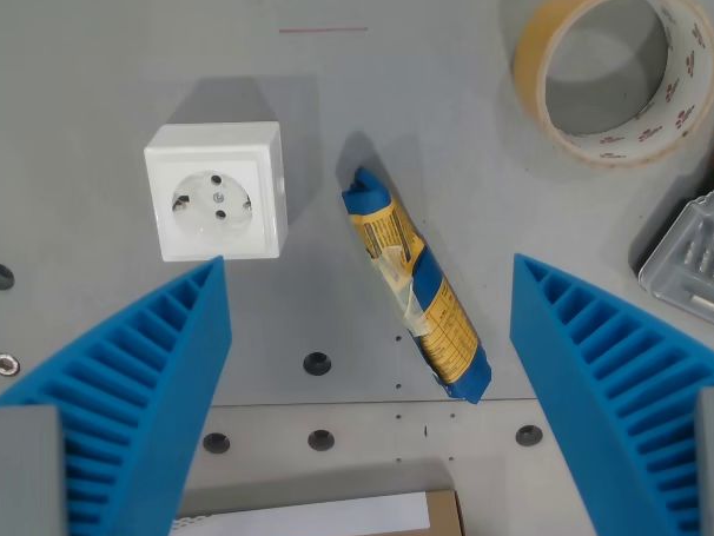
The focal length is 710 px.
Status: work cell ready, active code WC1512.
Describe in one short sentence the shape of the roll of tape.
The roll of tape is a round ring with an open centre.
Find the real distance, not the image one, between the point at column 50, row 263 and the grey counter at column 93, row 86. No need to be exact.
Straight line: 4 inches.
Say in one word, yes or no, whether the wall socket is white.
Yes
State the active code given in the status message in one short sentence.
The active code is WC1512.
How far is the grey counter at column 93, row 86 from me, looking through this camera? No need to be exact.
Roughly 15 inches.
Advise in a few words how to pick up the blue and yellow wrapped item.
Grip gently across its middle.
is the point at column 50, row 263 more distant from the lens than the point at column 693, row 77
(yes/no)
yes
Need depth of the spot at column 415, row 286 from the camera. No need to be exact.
About 16 inches.
